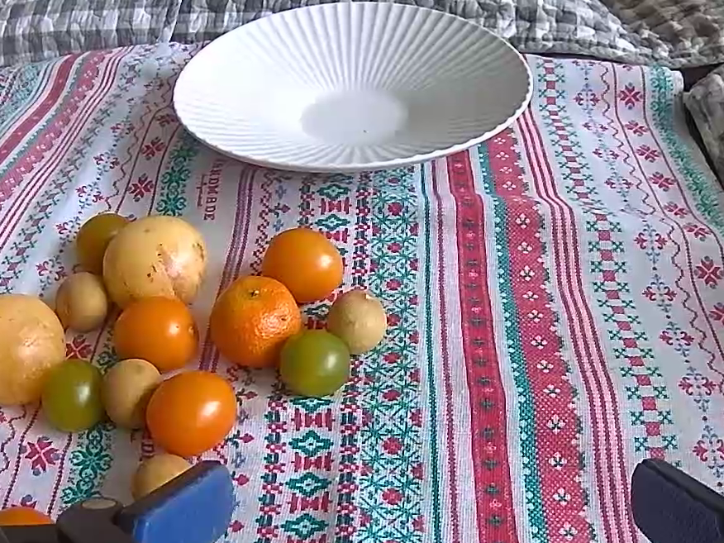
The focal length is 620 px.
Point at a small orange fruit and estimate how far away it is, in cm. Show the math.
Pixel: (254, 314)
Endpoints: (226, 359), (280, 281)
Size in the image = sqrt((280 - 226)^2 + (359 - 281)^2) = 95 px
Physical size ≈ 3.9 cm
Depth = focal length * physical size / size in the image = 620 * 3.9 / 95 = 25.5 cm
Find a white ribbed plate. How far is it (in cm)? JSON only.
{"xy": [333, 86], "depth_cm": 39.0}
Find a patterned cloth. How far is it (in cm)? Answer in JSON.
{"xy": [571, 284], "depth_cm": 29.6}
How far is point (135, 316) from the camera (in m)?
0.237
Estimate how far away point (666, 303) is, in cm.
29.0
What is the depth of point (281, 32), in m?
0.391
